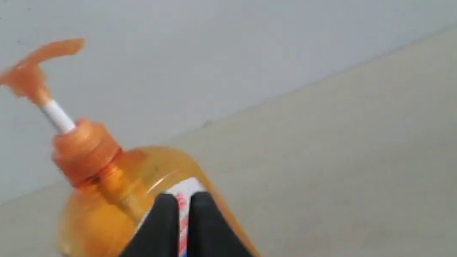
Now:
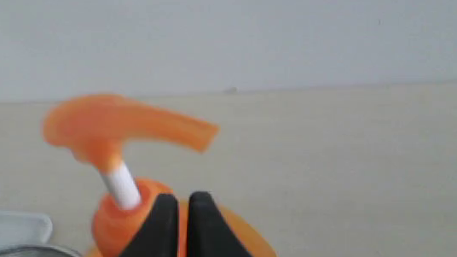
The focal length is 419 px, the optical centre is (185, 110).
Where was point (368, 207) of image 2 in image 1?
[327, 167]
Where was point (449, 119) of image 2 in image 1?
[382, 83]
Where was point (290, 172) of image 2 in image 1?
[261, 165]
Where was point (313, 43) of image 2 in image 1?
[254, 59]
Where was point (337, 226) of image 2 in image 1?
[304, 189]
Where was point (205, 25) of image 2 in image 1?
[161, 71]
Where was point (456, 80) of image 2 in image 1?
[382, 53]
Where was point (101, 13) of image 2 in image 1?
[75, 88]
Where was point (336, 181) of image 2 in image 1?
[299, 158]
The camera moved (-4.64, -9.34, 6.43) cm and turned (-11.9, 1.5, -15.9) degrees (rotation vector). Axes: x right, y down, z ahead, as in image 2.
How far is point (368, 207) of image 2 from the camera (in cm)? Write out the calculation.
Match in image 1: (327, 167)
Lens distortion: small
Corrected for the turn = (327, 167) rotated by (11.9, -1.5, 15.9) degrees = (304, 115)
Shift in y = 115 − 207 = -92 px
Pixels from centre = 115 − 110 = 5 px
Depth = (focal length × move down − pixels from centre × move ahead) / shift = (419 × (-9.34) − 5 × 6.43) / (-92) = (-3913.46 − 32.15) / (-92) = -3945.61 / (-92) = 42.9 cm
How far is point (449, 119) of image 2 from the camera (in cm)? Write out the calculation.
Match in image 1: (382, 83)
Lens distortion: small
Corrected for the turn = (382, 83) rotated by (11.9, -1.5, 15.9) degrees = (385, 50)
Shift in y = 50 − 119 = -69 px
Pixels from centre = 50 − 110 = -60 px
Depth = (focal length × move down − pixels from centre × move ahead) / shift = (419 × (-9.34) − (-60) × 6.43) / (-69) = (-3913.46 − (-385.8)) / (-69) = -3527.66 / (-69) = 51.1 cm
